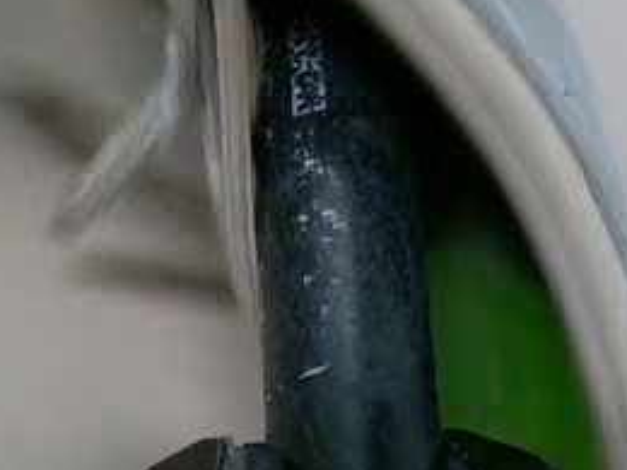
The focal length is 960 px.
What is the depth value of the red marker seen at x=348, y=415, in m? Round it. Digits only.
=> 0.09
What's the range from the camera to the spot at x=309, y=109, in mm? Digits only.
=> 98
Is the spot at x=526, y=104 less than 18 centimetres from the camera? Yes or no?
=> Yes
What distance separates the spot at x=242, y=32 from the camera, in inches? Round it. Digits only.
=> 4
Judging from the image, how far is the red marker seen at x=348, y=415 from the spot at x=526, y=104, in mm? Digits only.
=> 37
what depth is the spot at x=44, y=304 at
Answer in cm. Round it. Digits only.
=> 15
